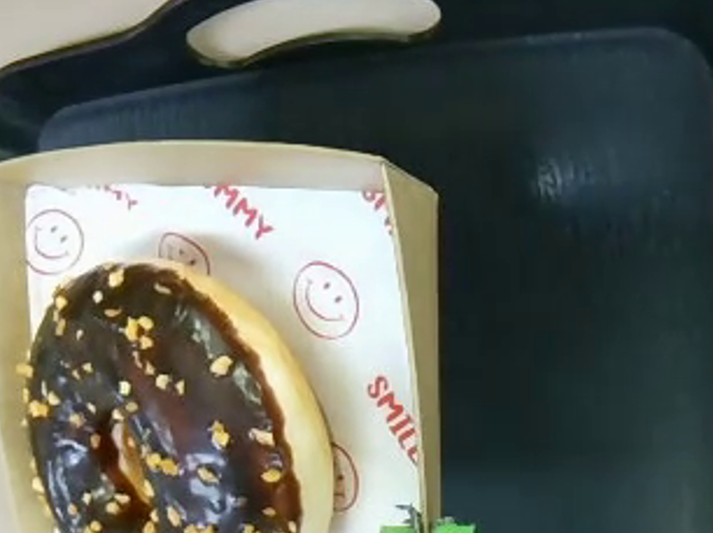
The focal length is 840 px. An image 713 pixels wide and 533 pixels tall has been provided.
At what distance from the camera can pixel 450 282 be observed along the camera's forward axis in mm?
283

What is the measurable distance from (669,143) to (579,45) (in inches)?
1.64

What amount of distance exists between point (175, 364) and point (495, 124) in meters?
0.14

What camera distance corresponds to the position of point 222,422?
0.540ft

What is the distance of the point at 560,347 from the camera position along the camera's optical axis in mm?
277

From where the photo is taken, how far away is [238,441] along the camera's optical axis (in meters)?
0.16

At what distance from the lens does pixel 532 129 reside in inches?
10.35

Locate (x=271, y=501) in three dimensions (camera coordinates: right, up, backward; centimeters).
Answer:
(-1.7, -4.6, -16.3)

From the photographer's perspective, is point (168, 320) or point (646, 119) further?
point (646, 119)

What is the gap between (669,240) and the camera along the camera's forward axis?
258 mm

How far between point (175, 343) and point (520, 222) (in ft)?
0.46

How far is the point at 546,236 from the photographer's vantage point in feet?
0.89

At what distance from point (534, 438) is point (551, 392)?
19 mm

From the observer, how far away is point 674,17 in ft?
0.78

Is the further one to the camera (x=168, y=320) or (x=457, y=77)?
(x=457, y=77)

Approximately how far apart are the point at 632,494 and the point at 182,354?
0.19 meters

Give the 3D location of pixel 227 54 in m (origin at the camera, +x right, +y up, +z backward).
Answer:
(-0.045, 0.073, -0.282)

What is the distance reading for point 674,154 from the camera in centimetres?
25.1

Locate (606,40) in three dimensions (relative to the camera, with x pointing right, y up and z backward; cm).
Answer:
(7.7, 7.1, -24.9)

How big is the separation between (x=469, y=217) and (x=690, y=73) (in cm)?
8.6
